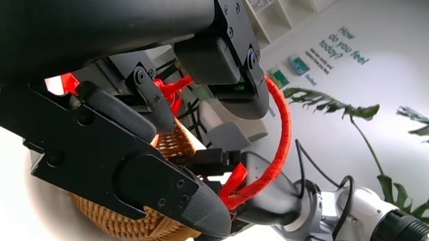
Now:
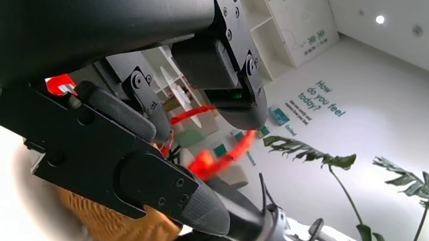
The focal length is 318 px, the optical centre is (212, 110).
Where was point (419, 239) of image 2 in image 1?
out of view
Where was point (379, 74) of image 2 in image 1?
[408, 17]
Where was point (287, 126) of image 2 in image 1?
[307, 76]
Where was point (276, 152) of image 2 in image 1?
[296, 103]
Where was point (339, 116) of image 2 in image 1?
[362, 64]
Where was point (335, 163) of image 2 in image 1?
[357, 114]
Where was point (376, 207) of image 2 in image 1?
[397, 156]
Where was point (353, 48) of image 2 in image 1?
out of view
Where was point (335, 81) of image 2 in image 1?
[359, 27]
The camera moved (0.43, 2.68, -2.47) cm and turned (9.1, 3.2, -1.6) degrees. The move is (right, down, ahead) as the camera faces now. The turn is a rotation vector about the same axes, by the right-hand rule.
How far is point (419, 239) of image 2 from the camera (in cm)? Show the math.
In image 1: out of view, so can't triangulate
Depth by eye ≈ 222.2 cm
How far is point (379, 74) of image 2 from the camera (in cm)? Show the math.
In image 1: (408, 17)
Lens distortion: small
With the camera's turn undone = (408, 17) rotated by (-9.1, -3.2, 1.6) degrees = (380, 77)
Shift in y = 77 − 74 = 3 px, too small to triangulate
Depth by eye ≈ 344.7 cm
